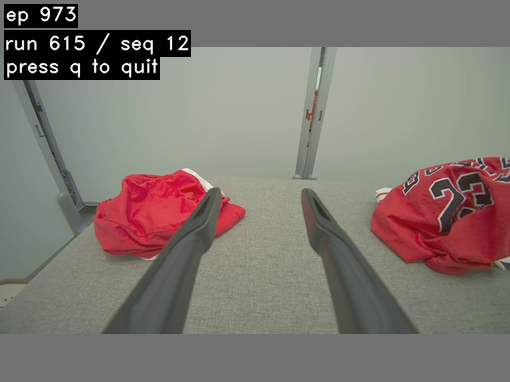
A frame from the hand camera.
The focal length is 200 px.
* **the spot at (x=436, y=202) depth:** 10.1 in
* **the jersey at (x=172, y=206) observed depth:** 11.7 in
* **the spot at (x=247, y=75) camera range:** 25.4 in
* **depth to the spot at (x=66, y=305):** 7.9 in
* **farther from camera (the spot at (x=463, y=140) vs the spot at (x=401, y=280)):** the spot at (x=463, y=140)
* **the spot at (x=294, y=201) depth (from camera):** 15.0 in
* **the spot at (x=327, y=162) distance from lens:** 30.9 in
